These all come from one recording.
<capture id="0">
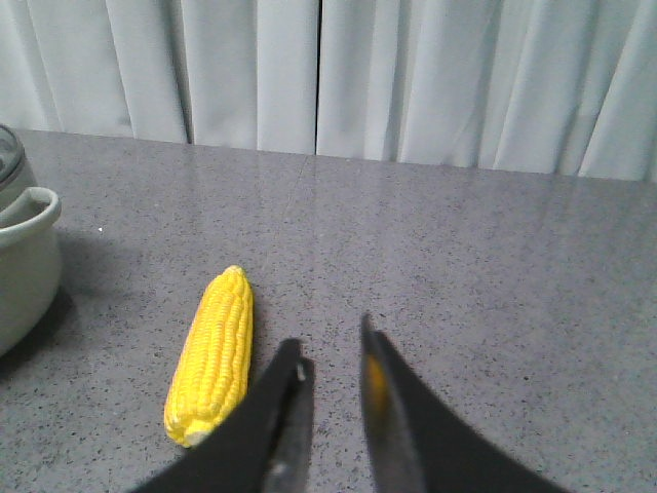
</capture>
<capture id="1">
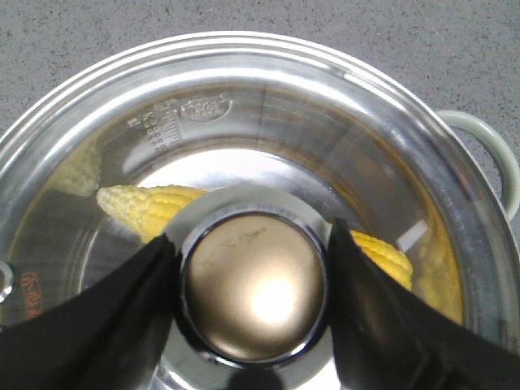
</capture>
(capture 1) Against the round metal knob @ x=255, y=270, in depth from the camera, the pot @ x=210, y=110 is farther.
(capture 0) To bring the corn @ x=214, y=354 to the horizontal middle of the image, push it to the right.
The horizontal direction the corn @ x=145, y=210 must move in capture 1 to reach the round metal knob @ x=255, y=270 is right.
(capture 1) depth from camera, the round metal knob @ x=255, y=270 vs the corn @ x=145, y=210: closer
